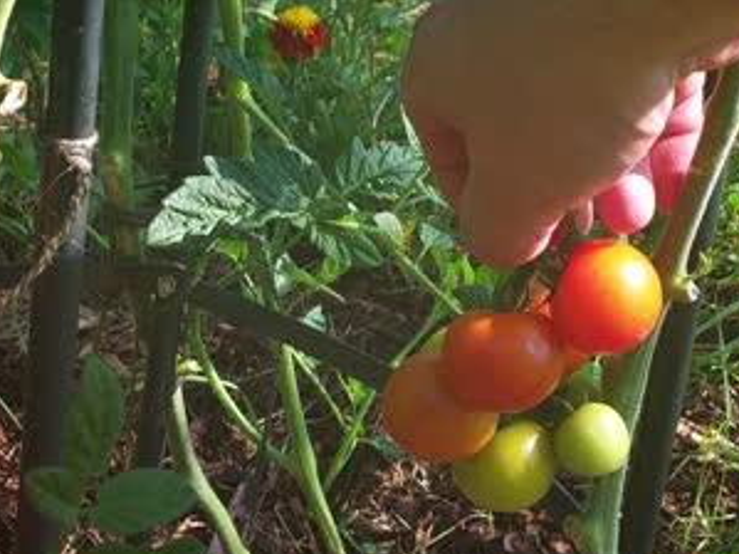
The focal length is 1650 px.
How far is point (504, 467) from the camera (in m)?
0.965
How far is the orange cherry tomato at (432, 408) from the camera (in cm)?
93.9
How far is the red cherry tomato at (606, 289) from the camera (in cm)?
90.1
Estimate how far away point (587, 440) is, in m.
0.965
